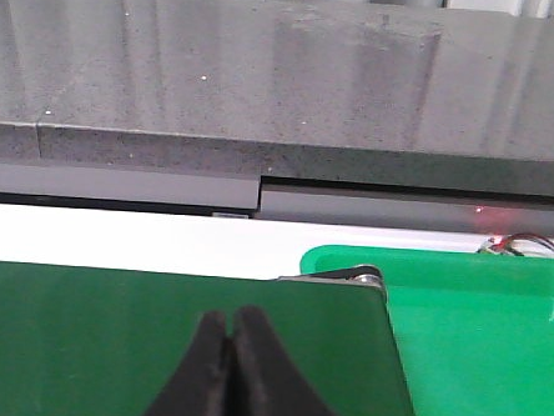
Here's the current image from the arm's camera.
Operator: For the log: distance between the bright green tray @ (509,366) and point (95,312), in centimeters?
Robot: 32.3 cm
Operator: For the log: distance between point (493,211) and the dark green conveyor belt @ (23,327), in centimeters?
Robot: 48.3 cm
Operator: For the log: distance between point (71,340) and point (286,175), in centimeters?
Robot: 30.1 cm
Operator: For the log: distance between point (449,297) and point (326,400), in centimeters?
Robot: 24.3 cm
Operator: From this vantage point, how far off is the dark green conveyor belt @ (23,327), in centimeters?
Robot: 38.6 cm
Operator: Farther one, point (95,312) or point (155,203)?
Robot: point (155,203)
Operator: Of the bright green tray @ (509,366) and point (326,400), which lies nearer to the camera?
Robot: point (326,400)
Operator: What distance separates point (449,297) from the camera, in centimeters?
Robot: 57.1 cm
